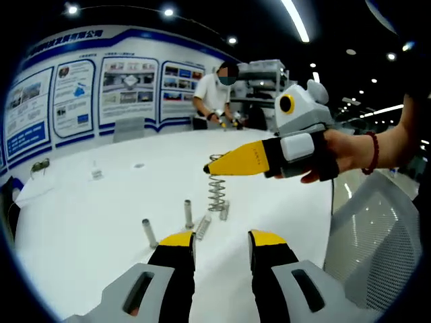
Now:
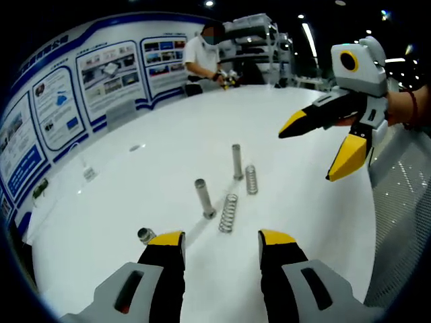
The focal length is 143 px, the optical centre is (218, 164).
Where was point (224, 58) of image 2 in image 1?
[234, 98]
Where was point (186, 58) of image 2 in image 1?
[197, 92]
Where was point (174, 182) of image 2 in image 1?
[168, 200]
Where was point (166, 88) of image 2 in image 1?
[175, 115]
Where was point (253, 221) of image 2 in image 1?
[218, 236]
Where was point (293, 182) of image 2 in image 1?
[256, 217]
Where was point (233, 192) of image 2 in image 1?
[209, 215]
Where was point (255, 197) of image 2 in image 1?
[225, 222]
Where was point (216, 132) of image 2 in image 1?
hidden
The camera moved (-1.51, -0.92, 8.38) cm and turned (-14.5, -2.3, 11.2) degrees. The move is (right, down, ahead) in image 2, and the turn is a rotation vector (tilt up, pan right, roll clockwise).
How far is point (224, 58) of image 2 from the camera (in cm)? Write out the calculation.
Same point in image 1: (234, 98)
Lens distortion: too large to triangulate
Depth ≈ 203.8 cm
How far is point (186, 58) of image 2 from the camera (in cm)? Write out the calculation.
Same point in image 1: (197, 92)
Lens distortion: too large to triangulate
Depth ≈ 106.7 cm
